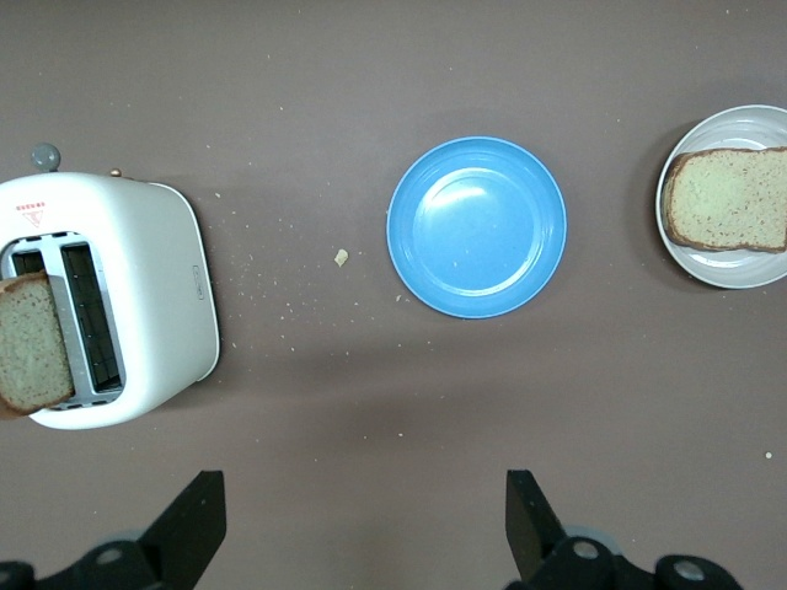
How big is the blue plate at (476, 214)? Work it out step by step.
True size ≈ 20.0 cm
Edge pixels: (477, 137), (477, 317)
Size in the image = 317 - 137 = 180 px
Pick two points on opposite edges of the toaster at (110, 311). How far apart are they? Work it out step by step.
True size ≈ 21.1 cm
Edge pixels: (85, 174), (131, 418)
Size in the image = √((131 - 85)² + (418 - 174)²) = 248 px
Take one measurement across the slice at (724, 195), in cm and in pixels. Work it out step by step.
True size ≈ 11.0 cm
Edge pixels: (724, 149), (724, 250)
Size in the image = 250 - 149 = 101 px
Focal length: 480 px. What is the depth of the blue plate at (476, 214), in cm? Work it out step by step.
Distance = focal length · true size / size in the image = 480 · 20.0 / 180 = 53.3 cm
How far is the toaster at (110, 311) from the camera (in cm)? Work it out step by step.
Distance = focal length · true size / size in the image = 480 · 21.1 / 248 = 40.8 cm
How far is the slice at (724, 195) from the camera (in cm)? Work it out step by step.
Distance = focal length · true size / size in the image = 480 · 11.0 / 101 = 52.3 cm
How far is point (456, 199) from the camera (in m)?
0.54
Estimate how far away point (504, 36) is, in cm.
52.2
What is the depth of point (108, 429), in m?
0.58
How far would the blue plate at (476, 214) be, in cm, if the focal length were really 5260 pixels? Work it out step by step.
Distance = focal length · true size / size in the image = 5260 · 20.0 / 180 = 584.4 cm
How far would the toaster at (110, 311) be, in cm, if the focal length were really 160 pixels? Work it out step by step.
Distance = focal length · true size / size in the image = 160 · 21.1 / 248 = 13.6 cm
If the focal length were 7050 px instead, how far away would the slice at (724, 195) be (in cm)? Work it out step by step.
Distance = focal length · true size / size in the image = 7050 · 11.0 / 101 = 767.8 cm
